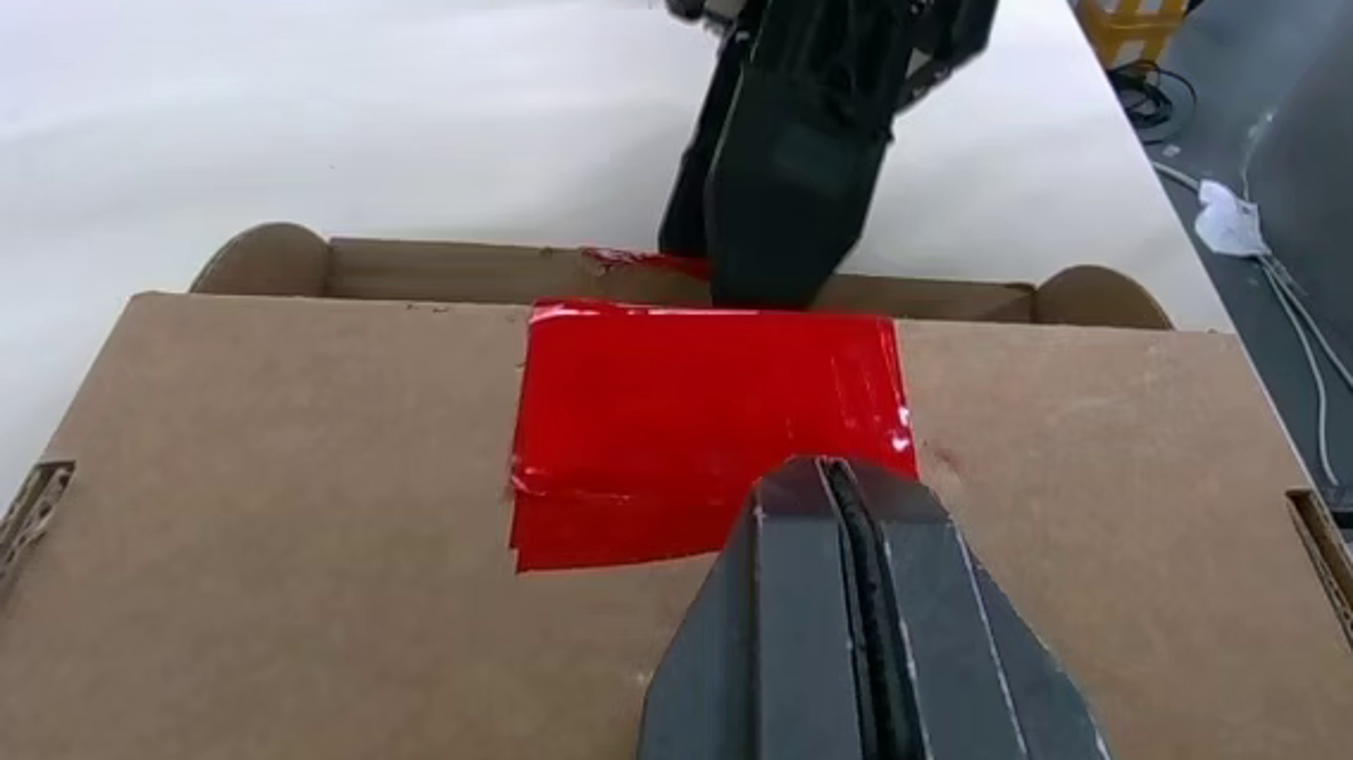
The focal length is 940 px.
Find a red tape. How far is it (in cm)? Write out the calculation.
Pixel: (658, 410)
Edges: (516, 438), (908, 415)
Size in the image = sqrt((908 - 516)**2 + (438 - 415)**2) = 393 px
Physical size ~ 4.6 cm
Distance = focal length * physical size / size in the image = 940 * 4.6 / 393 = 11.0 cm
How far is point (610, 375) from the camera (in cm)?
11.2
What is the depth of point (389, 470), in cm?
10.3
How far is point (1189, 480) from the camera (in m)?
0.115
